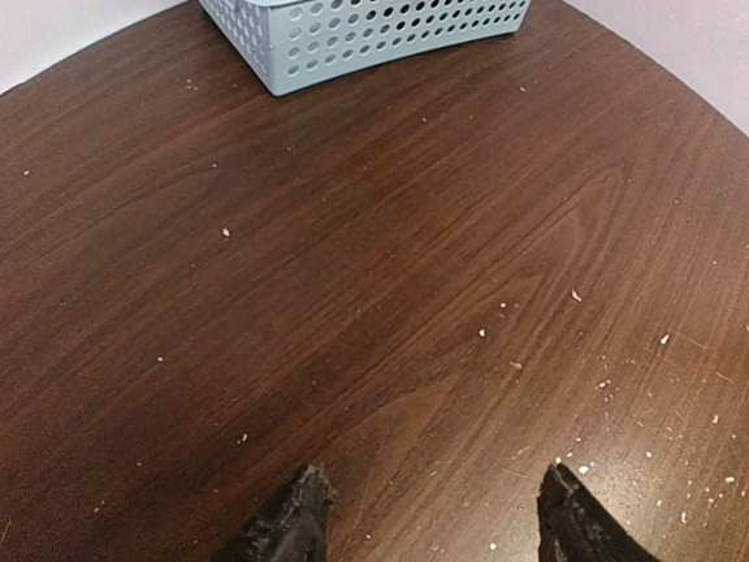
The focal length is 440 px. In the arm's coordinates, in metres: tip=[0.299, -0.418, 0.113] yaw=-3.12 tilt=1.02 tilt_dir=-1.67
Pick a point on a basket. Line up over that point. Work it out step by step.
Basket: pixel (302, 34)
Spot straight below the gripper: (387, 503)
Offset right in the image ≈ -0.079 m
Offset up in the image ≈ 0.254 m
Image right, in the arm's axes = (cos(yaw), sin(yaw)) = (cos(-3.12), sin(-3.12)) = (-1.000, -0.022)
Image up, in the arm's axes = (-sin(yaw), cos(yaw)) = (0.022, -1.000)
Move = offset right × image right + offset up × image up = -0.079 × (-1.000, -0.022) + 0.254 × (0.022, -1.000) = (0.085, -0.252) m
Target = tip + move = (0.299, -0.418) + (0.085, -0.252) = (0.384, -0.670) m
Length of the move = √(0.085² + (-0.252)²) = 0.266 m
Lined up already (within 0.02 m)? 0.266 ≥ 0.02, so no
